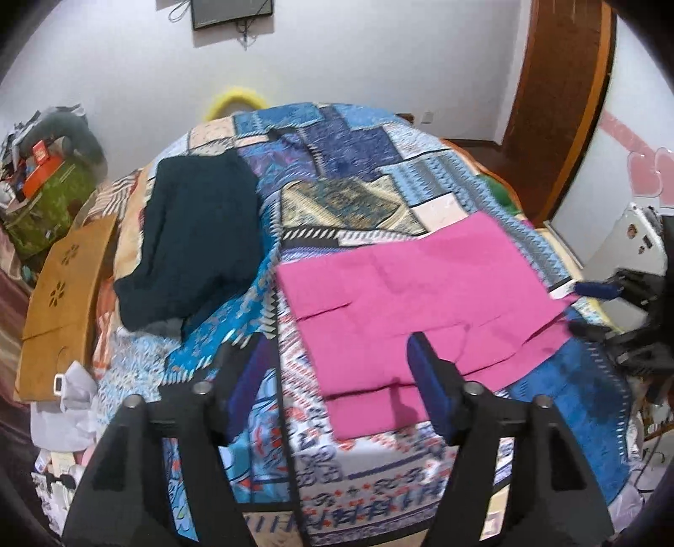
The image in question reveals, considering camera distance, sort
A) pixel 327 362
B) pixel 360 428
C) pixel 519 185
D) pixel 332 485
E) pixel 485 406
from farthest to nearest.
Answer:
1. pixel 519 185
2. pixel 327 362
3. pixel 360 428
4. pixel 332 485
5. pixel 485 406

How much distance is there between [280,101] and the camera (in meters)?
1.189

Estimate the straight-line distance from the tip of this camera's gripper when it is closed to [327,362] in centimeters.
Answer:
6.1

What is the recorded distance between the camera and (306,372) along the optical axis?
0.198 m

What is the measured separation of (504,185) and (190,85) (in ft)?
4.696

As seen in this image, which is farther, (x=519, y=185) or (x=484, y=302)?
(x=519, y=185)

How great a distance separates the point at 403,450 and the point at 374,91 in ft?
5.577

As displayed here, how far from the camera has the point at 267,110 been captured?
0.656 meters

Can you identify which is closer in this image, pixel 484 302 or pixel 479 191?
pixel 484 302

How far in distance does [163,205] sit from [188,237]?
0.100 meters

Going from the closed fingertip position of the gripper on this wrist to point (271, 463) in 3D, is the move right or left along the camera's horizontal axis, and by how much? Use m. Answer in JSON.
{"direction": "left", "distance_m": 0.045}

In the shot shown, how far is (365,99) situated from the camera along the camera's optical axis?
1.333 m

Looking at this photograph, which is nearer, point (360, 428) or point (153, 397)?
point (360, 428)

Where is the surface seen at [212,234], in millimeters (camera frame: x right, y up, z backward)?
(-168, 48, -314)

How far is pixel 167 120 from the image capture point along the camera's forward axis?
993 mm

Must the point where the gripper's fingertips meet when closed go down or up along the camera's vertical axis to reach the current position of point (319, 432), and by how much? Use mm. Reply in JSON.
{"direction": "down", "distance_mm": 74}

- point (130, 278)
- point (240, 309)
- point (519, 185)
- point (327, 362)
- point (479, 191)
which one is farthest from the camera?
point (519, 185)

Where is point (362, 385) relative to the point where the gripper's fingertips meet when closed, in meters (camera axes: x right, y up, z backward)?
(0.017, -0.043, -0.033)

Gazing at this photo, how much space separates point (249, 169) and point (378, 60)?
134.0 centimetres

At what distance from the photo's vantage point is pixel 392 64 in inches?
46.17

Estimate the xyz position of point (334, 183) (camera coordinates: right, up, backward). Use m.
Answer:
(-0.007, 0.156, -0.442)

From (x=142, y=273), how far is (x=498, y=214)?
1.975 ft

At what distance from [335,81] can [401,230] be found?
1288 millimetres

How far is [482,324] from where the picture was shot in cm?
22.7

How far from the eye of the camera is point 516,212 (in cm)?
41.5

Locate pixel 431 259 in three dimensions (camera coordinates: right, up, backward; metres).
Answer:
(0.109, 0.013, -0.291)

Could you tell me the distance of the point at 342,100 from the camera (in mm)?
1300
